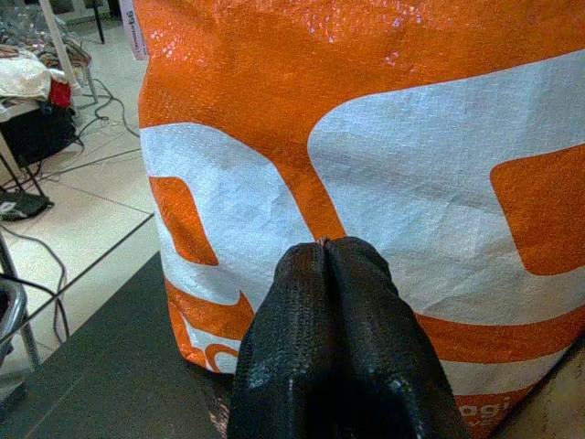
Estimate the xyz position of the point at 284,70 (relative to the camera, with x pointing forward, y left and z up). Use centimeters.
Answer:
(15.1, 0.3, 5.9)

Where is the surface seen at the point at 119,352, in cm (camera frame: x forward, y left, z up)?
(35.6, 16.9, -13.3)

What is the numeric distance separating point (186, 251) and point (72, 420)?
194 millimetres

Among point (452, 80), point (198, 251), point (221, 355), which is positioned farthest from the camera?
point (221, 355)

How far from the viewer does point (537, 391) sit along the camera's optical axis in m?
0.208

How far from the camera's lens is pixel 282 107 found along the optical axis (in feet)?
0.522

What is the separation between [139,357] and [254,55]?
31.2 centimetres

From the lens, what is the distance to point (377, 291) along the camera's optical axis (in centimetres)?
7.0

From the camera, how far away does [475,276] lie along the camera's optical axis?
0.166 metres

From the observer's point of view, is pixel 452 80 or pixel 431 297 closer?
pixel 452 80

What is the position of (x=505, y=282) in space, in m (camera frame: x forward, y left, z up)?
(0.165, -0.096, -0.030)

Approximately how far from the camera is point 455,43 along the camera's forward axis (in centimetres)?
12.1

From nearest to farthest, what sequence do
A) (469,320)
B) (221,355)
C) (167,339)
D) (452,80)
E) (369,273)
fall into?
(369,273), (452,80), (469,320), (221,355), (167,339)

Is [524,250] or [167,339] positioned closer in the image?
[524,250]

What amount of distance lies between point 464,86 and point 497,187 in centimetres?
4.2

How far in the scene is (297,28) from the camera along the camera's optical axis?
14.1 cm

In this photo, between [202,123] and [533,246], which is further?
[202,123]

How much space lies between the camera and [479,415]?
22.6 centimetres

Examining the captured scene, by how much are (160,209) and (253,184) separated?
97 millimetres

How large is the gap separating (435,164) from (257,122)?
3.16 inches

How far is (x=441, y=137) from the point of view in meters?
0.136

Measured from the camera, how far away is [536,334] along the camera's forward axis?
0.183 m

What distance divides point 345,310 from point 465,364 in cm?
17.1
